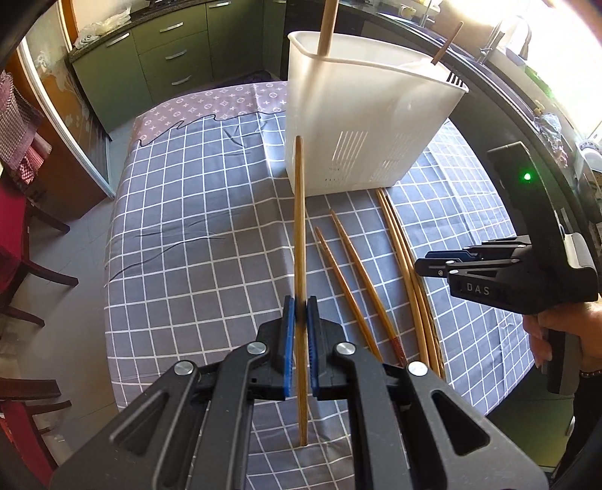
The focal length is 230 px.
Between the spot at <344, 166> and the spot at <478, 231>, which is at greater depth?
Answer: It would be the spot at <478, 231>.
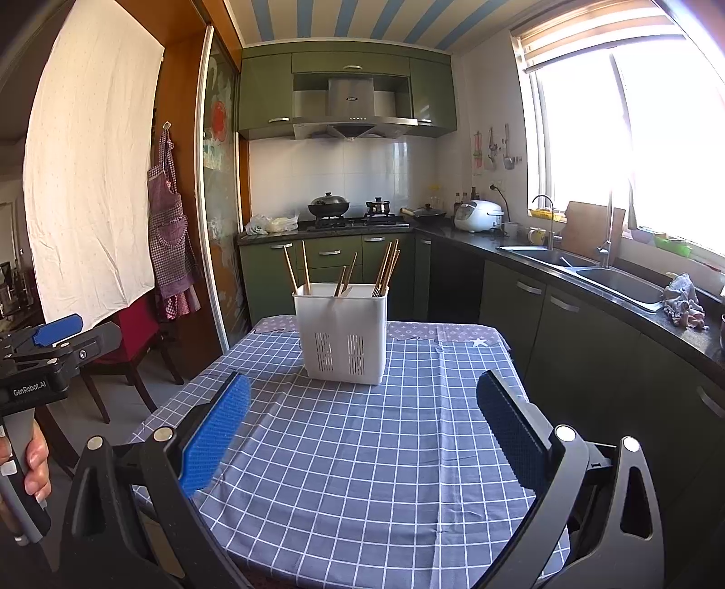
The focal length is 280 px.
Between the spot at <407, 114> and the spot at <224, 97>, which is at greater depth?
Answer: It would be the spot at <407, 114>.
